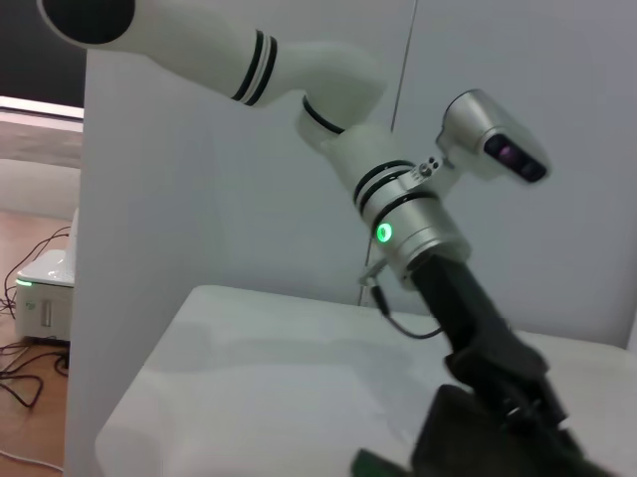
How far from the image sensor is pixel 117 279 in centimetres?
79.5

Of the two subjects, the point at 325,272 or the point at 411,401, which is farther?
the point at 325,272

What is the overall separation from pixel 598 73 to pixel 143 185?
574 mm

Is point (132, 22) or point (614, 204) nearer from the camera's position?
point (132, 22)

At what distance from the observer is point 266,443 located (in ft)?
1.480

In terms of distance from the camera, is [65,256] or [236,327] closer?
[236,327]

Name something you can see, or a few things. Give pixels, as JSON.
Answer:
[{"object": "dark case", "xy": [473, 441]}]

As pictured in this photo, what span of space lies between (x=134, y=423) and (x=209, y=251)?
0.358 meters

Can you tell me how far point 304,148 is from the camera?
748 mm

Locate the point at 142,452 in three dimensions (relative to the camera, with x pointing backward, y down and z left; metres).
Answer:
(-0.416, 0.145, 0.124)

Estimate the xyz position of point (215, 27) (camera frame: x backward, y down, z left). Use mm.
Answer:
(-408, -144, 73)

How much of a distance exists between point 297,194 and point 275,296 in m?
0.135

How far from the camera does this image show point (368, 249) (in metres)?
0.789

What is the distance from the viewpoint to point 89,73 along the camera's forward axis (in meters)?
0.723

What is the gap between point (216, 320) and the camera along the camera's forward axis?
663 millimetres

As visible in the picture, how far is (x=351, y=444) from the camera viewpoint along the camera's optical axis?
471mm

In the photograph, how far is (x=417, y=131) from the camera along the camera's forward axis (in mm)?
748

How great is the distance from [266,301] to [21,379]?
4.280ft
